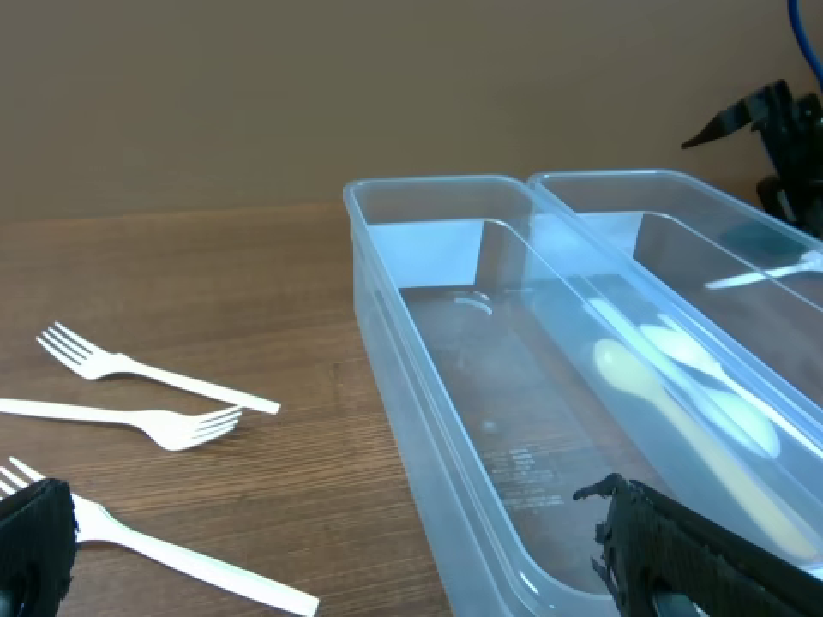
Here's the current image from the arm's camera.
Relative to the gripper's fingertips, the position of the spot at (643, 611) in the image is lower.
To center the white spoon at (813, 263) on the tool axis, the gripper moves 11 in right and 2 in down.
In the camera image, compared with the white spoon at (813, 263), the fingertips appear lower.
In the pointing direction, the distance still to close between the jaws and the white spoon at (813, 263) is 9 in.
